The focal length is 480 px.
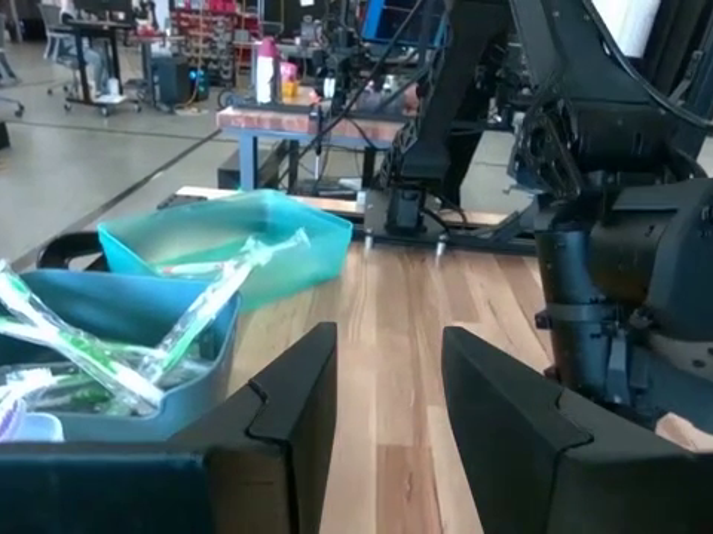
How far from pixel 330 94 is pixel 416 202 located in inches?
42.48

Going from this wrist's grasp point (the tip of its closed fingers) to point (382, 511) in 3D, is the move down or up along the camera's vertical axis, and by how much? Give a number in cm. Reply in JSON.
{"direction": "down", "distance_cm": 14.5}

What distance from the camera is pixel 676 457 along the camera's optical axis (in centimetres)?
4.2

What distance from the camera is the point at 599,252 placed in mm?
273

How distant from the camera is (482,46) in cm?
52.2

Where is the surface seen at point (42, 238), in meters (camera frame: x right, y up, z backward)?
(-1.806, 0.167, -2.710)

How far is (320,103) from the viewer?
5.955 ft

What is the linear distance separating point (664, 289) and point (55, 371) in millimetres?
383

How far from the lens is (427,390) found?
1.440 feet

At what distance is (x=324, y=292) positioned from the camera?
1.928ft

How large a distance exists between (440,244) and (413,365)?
28.8 cm

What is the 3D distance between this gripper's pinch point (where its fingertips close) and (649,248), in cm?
18.9

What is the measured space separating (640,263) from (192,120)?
589.3 cm

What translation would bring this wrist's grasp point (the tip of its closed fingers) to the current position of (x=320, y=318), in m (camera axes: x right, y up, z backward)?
(-0.049, -0.037, -0.425)

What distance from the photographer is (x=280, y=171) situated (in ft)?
8.384

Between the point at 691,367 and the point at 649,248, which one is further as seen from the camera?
the point at 691,367

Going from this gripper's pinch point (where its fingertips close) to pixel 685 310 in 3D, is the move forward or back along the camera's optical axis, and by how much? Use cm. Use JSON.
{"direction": "forward", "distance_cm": 11.9}

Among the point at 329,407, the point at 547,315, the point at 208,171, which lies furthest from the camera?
the point at 208,171

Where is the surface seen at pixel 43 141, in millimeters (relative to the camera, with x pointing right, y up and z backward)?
(-2987, 1200, -4506)

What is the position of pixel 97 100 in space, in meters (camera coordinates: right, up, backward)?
(-3.086, 1.990, -5.639)

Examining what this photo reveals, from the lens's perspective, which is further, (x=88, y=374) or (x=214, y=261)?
(x=214, y=261)

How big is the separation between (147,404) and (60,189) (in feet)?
12.226

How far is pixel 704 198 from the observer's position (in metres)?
0.227

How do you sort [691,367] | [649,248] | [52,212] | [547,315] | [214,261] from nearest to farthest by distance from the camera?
[649,248]
[691,367]
[547,315]
[214,261]
[52,212]

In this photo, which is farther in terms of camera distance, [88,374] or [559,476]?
[88,374]

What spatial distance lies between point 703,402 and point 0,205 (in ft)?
12.479

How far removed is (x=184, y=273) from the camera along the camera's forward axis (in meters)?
0.575
